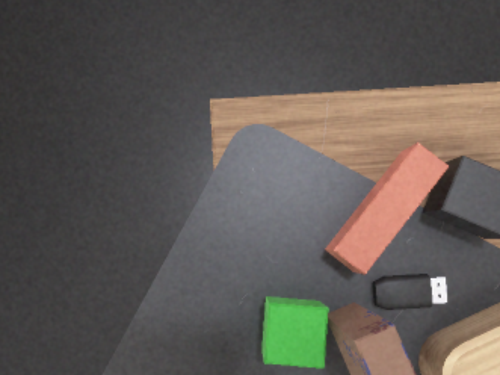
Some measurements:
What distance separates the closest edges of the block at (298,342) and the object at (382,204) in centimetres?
2.5 cm
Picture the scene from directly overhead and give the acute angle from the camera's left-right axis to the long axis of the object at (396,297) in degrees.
4°
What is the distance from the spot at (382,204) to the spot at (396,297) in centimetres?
5.4 cm
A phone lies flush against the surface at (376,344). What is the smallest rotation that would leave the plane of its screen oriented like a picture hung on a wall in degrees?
89°
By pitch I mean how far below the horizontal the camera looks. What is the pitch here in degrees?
83°
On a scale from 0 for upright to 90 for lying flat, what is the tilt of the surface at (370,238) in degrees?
90°
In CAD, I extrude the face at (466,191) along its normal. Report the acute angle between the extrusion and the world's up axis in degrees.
0°
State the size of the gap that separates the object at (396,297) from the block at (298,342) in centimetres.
3.1 cm
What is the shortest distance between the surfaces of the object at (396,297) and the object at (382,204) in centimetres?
1.2 cm
